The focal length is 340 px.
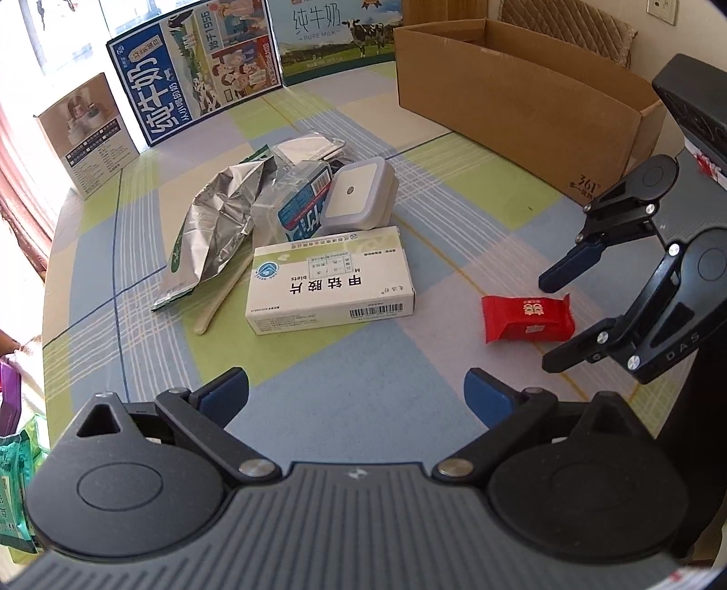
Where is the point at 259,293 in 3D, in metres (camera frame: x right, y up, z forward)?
(-0.077, 0.000, 0.250)

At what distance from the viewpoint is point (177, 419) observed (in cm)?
7.6

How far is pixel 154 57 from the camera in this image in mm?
367

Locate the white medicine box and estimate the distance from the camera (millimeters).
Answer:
[330, 291], 245 millimeters

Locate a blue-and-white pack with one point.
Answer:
(302, 213)

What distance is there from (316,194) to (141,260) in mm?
217

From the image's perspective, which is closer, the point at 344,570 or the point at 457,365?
the point at 344,570

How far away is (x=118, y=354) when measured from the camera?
261mm

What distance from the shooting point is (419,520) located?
0.155 ft

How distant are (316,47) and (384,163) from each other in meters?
0.425

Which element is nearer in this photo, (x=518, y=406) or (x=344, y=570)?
(x=344, y=570)

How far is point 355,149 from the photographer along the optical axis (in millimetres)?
399

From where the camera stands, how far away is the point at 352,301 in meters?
0.239

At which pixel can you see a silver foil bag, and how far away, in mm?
[218,218], 286 mm

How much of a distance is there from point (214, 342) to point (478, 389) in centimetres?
22.0

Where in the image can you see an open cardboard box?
(523, 100)

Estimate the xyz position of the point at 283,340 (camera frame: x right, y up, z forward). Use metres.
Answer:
(-0.061, -0.036, 0.260)

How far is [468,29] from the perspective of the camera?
14.93 inches

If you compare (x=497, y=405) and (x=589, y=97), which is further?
(x=589, y=97)

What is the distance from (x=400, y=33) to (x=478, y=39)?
0.532ft

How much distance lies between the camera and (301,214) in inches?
11.20
